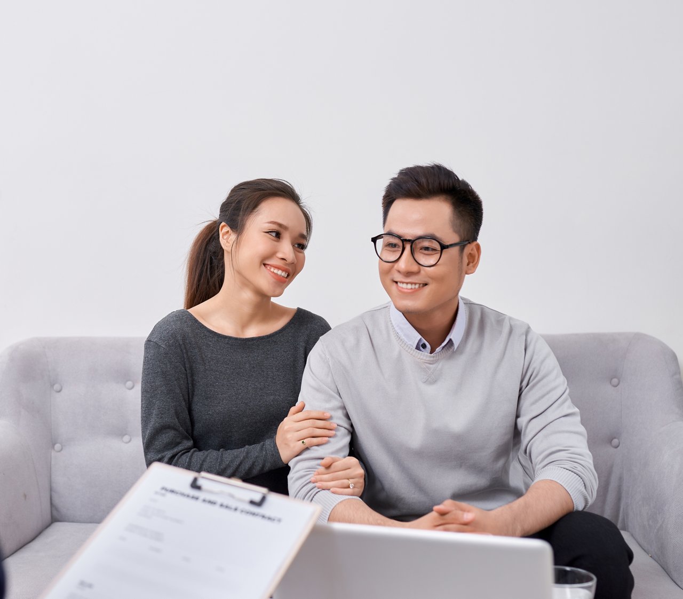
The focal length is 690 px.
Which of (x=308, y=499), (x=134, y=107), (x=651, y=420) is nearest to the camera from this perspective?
(x=308, y=499)

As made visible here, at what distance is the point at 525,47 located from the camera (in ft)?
7.29

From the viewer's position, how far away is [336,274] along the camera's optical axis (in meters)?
2.29

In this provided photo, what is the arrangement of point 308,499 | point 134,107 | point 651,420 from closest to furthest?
1. point 308,499
2. point 651,420
3. point 134,107

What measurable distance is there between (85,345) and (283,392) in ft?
2.51

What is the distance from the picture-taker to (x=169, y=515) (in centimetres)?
83

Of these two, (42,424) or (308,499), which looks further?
(42,424)

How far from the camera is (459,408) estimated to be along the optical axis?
5.25ft

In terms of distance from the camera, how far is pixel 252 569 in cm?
78

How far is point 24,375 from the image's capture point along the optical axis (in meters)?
2.13

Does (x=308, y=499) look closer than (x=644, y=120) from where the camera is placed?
Yes

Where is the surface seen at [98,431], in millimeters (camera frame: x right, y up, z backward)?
(-764, -413, -2176)

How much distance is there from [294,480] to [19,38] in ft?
6.10

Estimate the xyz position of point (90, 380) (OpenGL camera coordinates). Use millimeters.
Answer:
(-787, -255, -2172)

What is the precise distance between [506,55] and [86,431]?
1793 millimetres

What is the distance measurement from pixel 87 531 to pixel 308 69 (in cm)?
161

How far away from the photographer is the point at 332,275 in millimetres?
2295

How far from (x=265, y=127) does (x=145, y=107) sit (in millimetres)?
424

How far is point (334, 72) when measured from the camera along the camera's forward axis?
2.29 meters

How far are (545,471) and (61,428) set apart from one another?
58.6 inches

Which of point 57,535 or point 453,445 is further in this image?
point 57,535

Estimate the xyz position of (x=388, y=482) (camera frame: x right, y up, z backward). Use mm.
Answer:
(109, -424, -1602)

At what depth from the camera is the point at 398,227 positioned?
1620 millimetres
